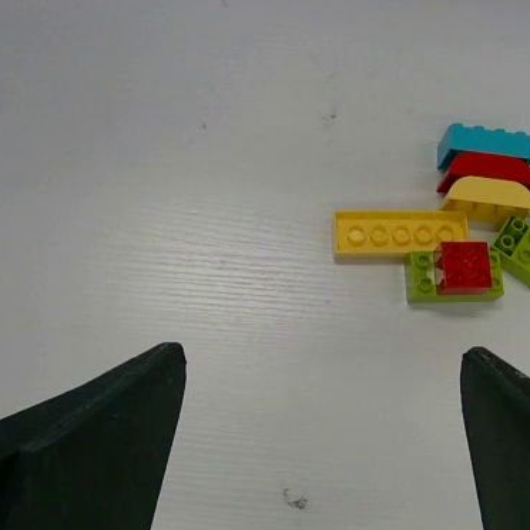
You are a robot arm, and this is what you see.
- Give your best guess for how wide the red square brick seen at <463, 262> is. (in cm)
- 3.4 cm.
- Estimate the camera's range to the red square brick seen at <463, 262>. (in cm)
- 35.4 cm.
